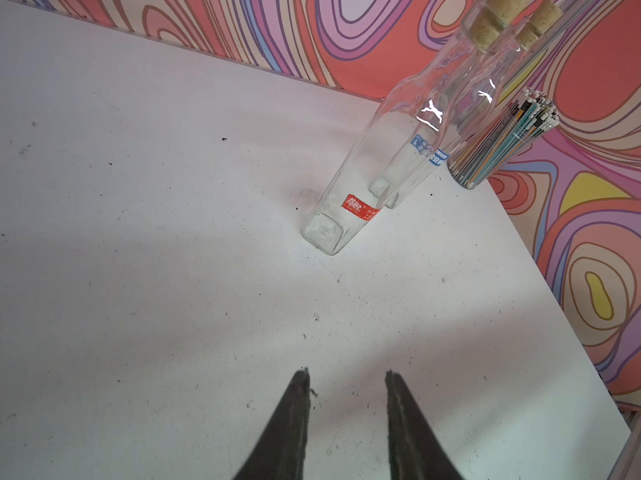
I'm trying to figure out if the spot at [256, 35] or the spot at [203, 186] is closer to the camera. Which?

The spot at [203, 186].

quick check: the spot at [452, 246] or the spot at [473, 402] closer to cam?

The spot at [473, 402].

Say the depth of the spot at [330, 147].

17.2 inches.

Given 10 inches, is the spot at [104, 47] nearer the camera than that? True or false?

False.

the depth at the spot at [568, 223]?

21.6 inches.

